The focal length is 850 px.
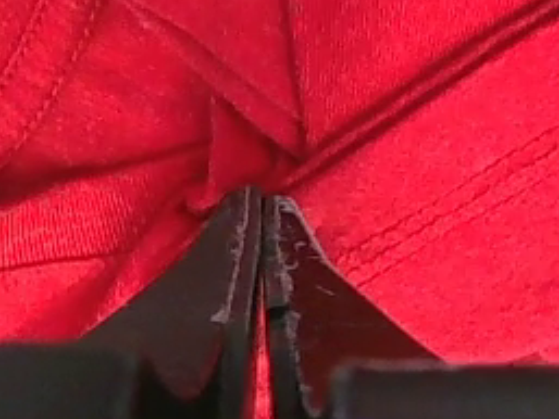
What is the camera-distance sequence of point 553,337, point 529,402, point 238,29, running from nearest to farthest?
1. point 529,402
2. point 238,29
3. point 553,337

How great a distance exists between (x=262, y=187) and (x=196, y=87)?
2.2cm

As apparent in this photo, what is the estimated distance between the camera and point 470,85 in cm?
14.3

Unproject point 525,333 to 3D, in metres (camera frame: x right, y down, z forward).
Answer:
(0.048, 0.024, 0.169)

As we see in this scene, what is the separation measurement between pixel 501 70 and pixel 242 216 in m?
0.051

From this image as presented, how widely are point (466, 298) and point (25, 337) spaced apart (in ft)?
0.295

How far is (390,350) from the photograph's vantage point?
8.4cm

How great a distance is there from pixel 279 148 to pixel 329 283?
0.053m

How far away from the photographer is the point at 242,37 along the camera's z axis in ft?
0.454

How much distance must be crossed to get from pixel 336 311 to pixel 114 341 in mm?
24

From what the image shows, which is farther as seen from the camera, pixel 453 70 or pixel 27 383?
pixel 453 70

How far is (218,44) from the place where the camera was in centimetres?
13.9

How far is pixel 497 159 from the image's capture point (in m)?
0.152

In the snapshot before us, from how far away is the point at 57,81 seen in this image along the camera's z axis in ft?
0.478

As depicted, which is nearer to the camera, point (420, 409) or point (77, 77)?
point (420, 409)

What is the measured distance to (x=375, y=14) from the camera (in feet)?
0.446

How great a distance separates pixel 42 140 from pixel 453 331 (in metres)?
0.087

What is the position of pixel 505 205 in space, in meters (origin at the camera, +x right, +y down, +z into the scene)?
(0.041, -0.001, 0.156)

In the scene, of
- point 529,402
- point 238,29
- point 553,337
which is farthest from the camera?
point 553,337

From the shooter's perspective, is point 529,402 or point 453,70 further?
point 453,70

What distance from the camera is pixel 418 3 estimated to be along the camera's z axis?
135mm

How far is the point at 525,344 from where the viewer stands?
17.1 cm

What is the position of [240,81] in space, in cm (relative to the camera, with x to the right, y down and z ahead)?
(-0.7, -2.2, 14.3)
